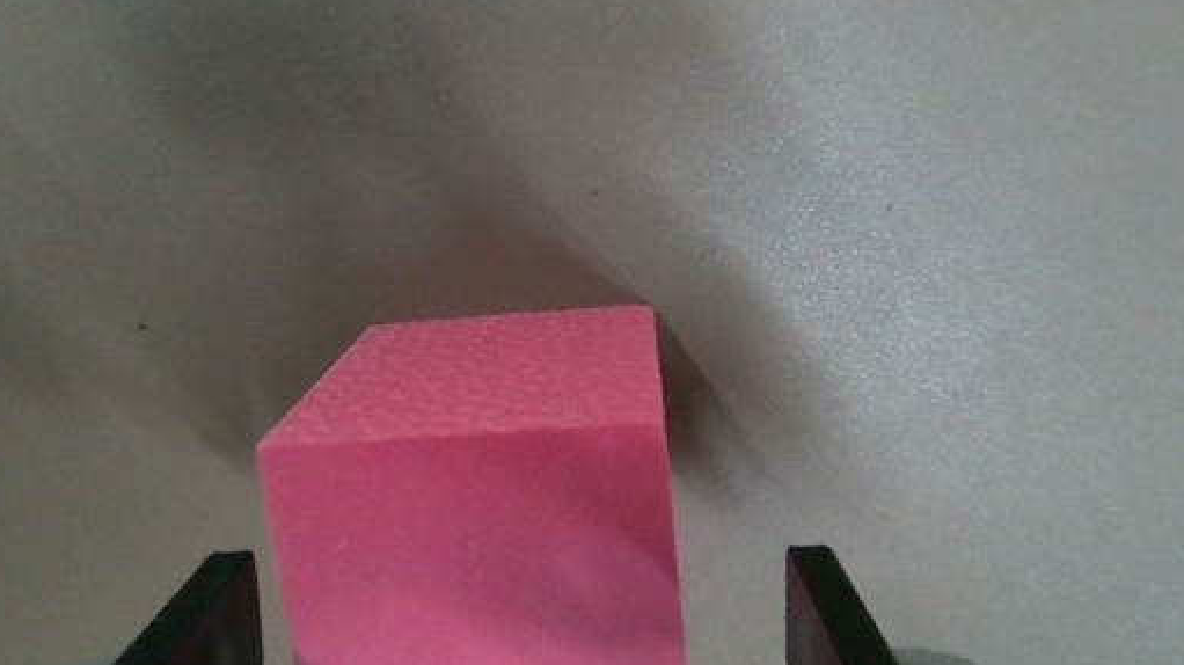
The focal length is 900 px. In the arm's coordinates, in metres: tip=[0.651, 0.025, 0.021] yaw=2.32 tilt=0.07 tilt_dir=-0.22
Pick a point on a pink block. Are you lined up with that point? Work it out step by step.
Pink block: pixel (469, 490)
Where the gripper would land: (526, 559)
Offset right in the image ≈ -0.003 m
Offset up in the image ≈ 0.032 m
Image right, in the arm's axes = (cos(yaw), sin(yaw)) = (cos(2.32), sin(2.32)) = (-0.681, 0.732)
Image up, in the arm's axes = (-sin(yaw), cos(yaw)) = (-0.732, -0.681)
Move = offset right * image right + offset up * image up = -0.003 * (-0.681, 0.732) + 0.032 * (-0.732, -0.681) = (-0.021, -0.024) m
Target = tip + move = (0.651, 0.025) + (-0.021, -0.024) = (0.630, 0.001) m
Length of the move = sqrt((-0.021)^2 + (-0.024)^2) = 0.032 m
Lined up (within 0.02 m)? 0.032 >= 0.02, so no
